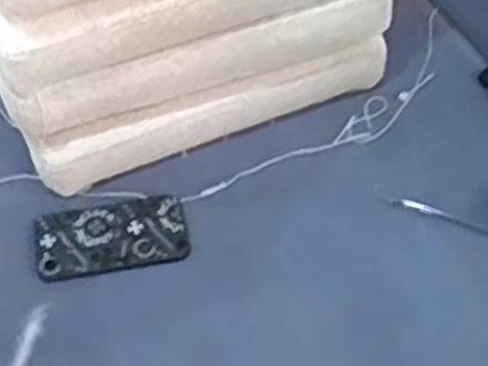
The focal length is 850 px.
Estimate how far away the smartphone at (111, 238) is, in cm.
91.6
